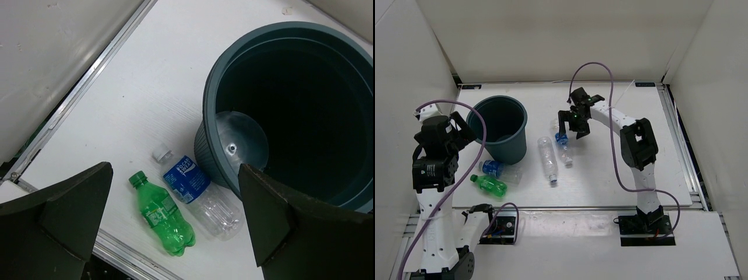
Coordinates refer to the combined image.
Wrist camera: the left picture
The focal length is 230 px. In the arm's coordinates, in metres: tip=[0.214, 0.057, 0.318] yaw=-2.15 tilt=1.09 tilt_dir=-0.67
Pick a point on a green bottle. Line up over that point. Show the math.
Green bottle: at (163, 215)
Going straight down, the gripper lands at: (154, 181)
Gap right in the picture ≈ 0.016 m
Gap up in the picture ≈ -0.059 m
Picture right, in the arm's axes = (cos(yaw), sin(yaw)) = (cos(-2.15), sin(-2.15)) = (-0.547, -0.837)
Picture up, in the arm's axes = (-sin(yaw), cos(yaw)) = (0.837, -0.547)
Move = gap right × picture right + gap up × picture up = 0.016 × (-0.547, -0.837) + (-0.059) × (0.837, -0.547) = (-0.058, 0.019) m
Goal = tip + move = (0.214, 0.057) + (-0.058, 0.019) = (0.156, 0.076) m
Distance to move = √((-0.058)² + 0.019²) = 0.061 m
Lined up before moving (within 0.02 m)? 0.061 ≥ 0.02, so no
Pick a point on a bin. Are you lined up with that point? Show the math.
Bin: at (211, 87)
Going straight down, the gripper lands at: (154, 181)
Gap right in the picture ≈ 0.046 m
Gap up in the picture ≈ 0.087 m
Picture right, in the arm's axes = (cos(yaw), sin(yaw)) = (cos(-2.15), sin(-2.15)) = (-0.547, -0.837)
Picture up, in the arm's axes = (-sin(yaw), cos(yaw)) = (0.837, -0.547)
Move = gap right × picture right + gap up × picture up = 0.046 × (-0.547, -0.837) + 0.087 × (0.837, -0.547) = (0.048, -0.086) m
Goal = tip + move = (0.214, 0.057) + (0.048, -0.086) = (0.262, -0.029) m
Distance to move = √(0.048² + (-0.086)²) = 0.098 m
Lined up (within 0.02 m)? 0.098 ≥ 0.02, so no
